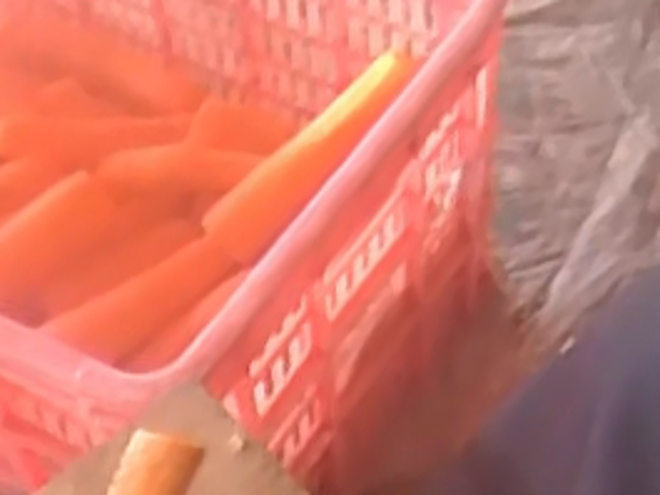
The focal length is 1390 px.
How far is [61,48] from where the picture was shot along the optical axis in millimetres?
1095

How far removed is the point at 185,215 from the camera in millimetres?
953

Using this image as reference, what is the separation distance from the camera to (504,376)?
0.928 meters

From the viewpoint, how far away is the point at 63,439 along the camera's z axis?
743 mm

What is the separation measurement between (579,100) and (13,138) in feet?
1.454

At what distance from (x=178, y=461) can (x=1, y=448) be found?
0.748 feet

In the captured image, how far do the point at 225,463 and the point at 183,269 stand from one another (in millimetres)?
317

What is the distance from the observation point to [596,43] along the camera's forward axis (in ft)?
3.731

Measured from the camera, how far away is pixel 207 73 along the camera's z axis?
1029 millimetres

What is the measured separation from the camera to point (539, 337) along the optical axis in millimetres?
961

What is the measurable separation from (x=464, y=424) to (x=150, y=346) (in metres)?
0.210

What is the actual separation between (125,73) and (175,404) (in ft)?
1.469

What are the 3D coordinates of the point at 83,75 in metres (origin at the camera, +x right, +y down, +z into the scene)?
(-0.183, -0.128, 1.032)

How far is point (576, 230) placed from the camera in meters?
1.028

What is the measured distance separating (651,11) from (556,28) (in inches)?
3.27

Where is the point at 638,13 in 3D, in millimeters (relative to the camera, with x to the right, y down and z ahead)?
(260, -197, 1148)

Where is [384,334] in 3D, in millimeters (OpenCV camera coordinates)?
(33, 52, 845)

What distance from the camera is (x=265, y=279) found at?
65.6 cm
